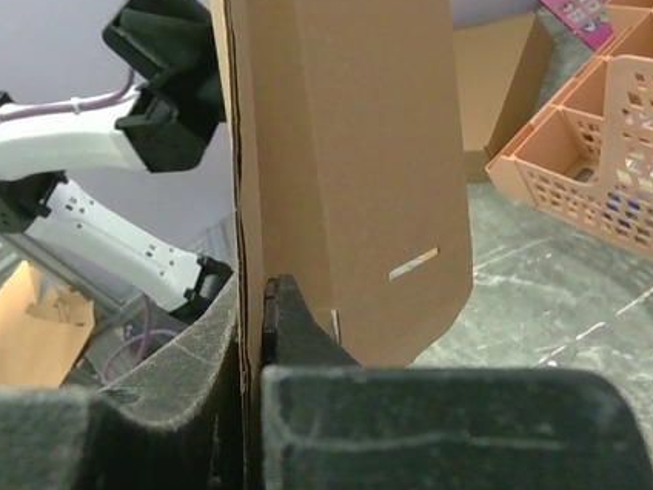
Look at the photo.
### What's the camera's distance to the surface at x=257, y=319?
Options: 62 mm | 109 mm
109 mm

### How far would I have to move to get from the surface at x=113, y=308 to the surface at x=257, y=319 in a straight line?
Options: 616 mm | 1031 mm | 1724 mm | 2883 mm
1031 mm

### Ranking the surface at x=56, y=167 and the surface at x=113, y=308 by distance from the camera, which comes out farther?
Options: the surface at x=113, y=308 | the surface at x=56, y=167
the surface at x=113, y=308

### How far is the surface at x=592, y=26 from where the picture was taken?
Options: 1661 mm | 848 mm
848 mm

